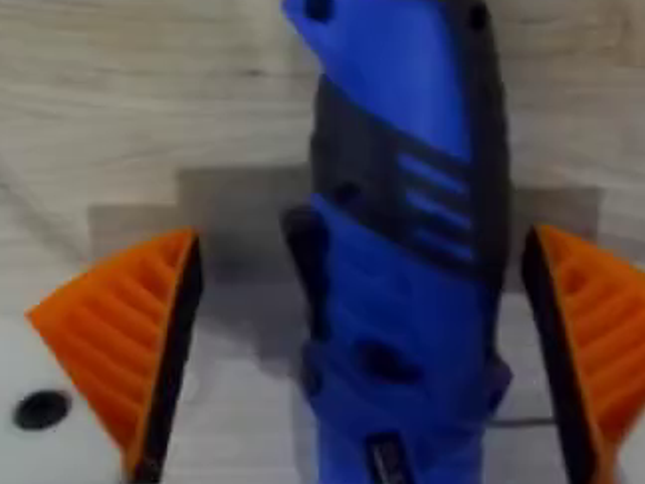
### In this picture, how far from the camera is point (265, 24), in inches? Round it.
7 in

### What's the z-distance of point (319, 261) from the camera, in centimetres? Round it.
18 cm

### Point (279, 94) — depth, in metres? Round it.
0.19 m

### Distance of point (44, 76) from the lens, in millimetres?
189 mm

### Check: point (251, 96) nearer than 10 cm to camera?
No

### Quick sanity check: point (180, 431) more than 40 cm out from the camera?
No

